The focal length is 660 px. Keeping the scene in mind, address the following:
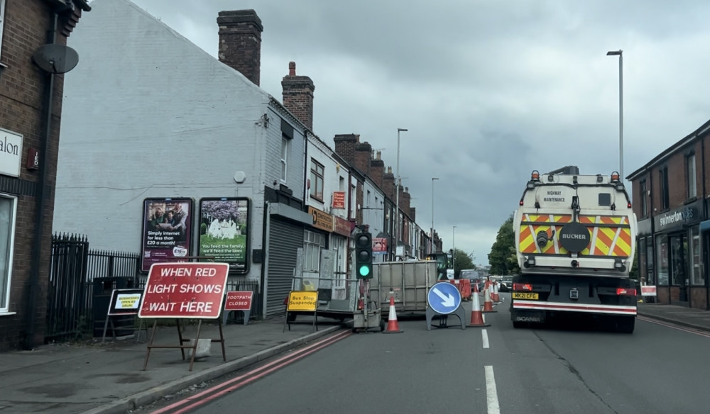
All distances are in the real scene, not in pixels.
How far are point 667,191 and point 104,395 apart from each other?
29603 millimetres

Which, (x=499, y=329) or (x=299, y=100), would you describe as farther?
(x=299, y=100)

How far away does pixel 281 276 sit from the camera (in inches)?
848

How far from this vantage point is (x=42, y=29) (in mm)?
12133

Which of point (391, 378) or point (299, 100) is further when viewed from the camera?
point (299, 100)

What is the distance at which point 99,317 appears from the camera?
13414 millimetres

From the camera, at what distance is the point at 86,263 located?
1358 cm

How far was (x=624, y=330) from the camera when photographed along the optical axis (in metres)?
16.1

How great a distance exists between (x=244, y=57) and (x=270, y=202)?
4.99 metres

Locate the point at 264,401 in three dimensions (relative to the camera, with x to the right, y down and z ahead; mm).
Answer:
(-1076, 2316, 7891)

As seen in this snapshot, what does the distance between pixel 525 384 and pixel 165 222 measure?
13.5 m

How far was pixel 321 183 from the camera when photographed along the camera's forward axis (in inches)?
1035

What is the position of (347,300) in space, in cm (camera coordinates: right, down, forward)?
(-20, 250, 1777)

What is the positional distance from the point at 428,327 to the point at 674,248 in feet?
63.0

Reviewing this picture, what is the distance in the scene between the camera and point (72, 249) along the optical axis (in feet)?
43.4

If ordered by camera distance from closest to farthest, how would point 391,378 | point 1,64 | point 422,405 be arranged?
point 422,405 < point 391,378 < point 1,64

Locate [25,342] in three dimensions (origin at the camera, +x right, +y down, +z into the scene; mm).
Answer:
(-5708, 2341, 11492)

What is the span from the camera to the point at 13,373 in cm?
920

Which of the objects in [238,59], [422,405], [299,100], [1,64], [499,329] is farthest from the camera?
[299,100]

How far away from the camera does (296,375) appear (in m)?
9.83

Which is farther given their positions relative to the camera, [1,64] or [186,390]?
[1,64]

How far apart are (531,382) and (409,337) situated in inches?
251

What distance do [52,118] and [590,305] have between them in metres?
12.1
